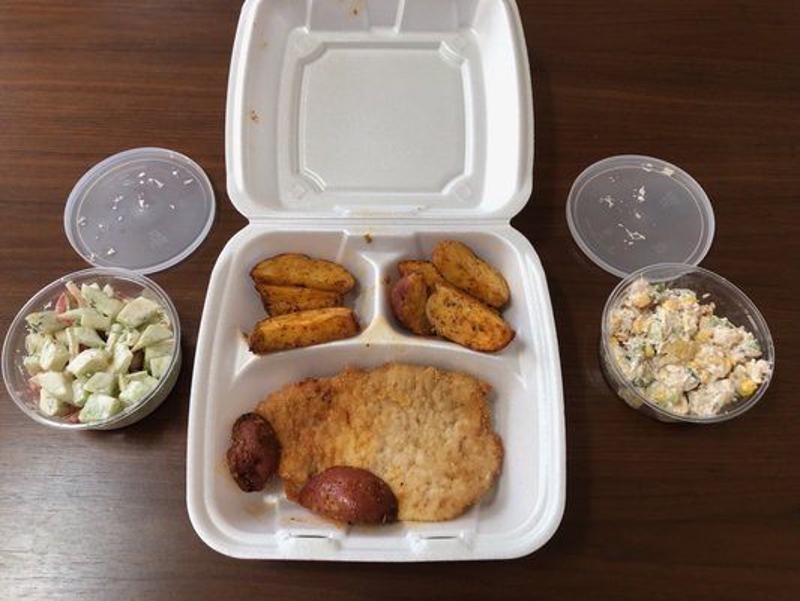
Side to side, the width of the fried breaded cutlet at (393, 433) is about 3.9 inches.
The fried breaded cutlet at (393, 433) has a depth from the camera of 21.3 inches.
A gripper closing on the small red potato at (350, 496) needs an opening of about 1.3 inches.
The real-world width of the seasoned potato wedge at (303, 329) is close to 0.9 inches.
Judging from the image, the small red potato at (350, 496) is about 2.3 inches long.
